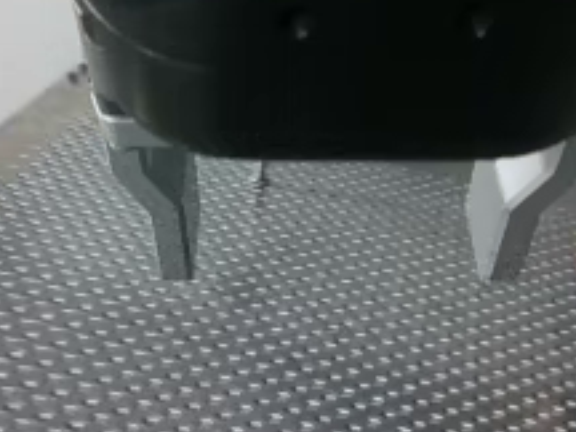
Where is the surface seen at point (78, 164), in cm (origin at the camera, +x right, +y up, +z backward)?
(-18.9, 4.7, -72.9)

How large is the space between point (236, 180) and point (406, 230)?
163mm

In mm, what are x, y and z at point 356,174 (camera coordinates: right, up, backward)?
(66, 40, -791)

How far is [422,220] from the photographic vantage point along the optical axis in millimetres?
737

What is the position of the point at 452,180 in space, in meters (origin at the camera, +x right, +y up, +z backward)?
(0.164, 0.036, -0.810)

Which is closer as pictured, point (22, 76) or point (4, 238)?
point (4, 238)

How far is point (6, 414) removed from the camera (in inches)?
18.92

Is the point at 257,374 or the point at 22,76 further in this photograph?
the point at 22,76

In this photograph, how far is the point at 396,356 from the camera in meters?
0.577

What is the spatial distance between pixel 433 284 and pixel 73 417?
1.008ft

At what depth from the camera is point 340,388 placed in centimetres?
54.0

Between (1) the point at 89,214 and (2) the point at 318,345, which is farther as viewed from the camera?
(1) the point at 89,214

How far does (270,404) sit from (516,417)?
0.165 metres

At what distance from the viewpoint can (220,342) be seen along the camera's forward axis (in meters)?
0.559

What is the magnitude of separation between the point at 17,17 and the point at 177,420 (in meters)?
1.123

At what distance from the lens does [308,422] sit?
20.07 inches

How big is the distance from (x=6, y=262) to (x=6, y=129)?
0.206 metres

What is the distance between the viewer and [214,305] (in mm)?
593

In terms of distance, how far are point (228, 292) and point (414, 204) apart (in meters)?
0.233

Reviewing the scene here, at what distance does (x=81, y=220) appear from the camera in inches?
25.80

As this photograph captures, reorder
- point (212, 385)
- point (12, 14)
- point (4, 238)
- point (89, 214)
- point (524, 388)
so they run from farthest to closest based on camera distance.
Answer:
point (12, 14), point (89, 214), point (4, 238), point (524, 388), point (212, 385)

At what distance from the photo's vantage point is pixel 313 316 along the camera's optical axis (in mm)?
599

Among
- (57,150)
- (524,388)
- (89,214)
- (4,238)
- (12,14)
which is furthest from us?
(12,14)
